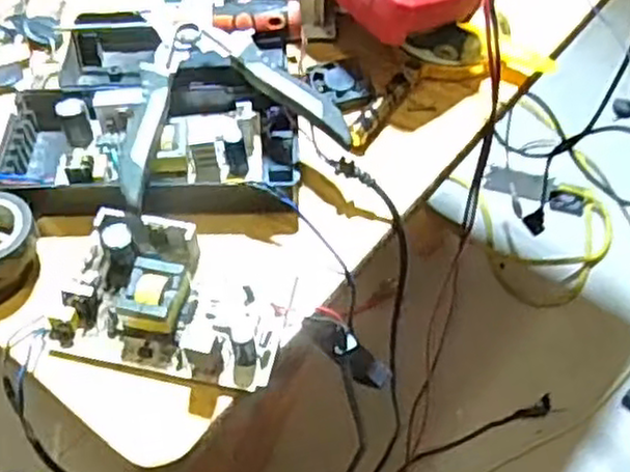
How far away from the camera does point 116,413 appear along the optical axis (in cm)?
37.5

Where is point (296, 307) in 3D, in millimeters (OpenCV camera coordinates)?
(-10, 39, 408)

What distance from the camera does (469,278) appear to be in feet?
3.445

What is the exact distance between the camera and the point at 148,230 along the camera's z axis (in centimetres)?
41.5

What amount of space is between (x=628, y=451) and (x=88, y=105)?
0.768 m

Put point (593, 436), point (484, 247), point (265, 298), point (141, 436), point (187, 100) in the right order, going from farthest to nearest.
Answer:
point (484, 247) > point (593, 436) > point (187, 100) > point (265, 298) > point (141, 436)

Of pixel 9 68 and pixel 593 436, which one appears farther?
pixel 593 436

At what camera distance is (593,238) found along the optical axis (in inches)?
44.03

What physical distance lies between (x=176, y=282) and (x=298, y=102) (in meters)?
0.131

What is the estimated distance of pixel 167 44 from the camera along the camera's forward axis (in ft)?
1.517

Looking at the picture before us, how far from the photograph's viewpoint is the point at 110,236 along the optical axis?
0.401 metres

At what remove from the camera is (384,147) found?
1.583 feet

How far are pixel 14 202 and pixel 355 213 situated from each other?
0.196 metres

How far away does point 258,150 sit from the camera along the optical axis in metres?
0.457

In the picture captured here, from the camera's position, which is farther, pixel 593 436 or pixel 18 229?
pixel 593 436

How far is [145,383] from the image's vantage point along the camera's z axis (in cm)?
38.2

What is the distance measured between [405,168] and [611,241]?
0.739 metres

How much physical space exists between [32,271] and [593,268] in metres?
0.880

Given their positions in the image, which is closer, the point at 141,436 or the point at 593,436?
the point at 141,436

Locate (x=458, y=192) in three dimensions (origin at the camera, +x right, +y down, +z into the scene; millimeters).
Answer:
(211, -65, 1102)

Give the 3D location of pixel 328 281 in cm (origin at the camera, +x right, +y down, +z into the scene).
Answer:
(0.7, 2.6, 42.3)

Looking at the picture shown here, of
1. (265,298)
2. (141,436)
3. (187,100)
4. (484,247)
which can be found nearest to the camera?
(141,436)

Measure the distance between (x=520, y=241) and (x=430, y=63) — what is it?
0.641 meters
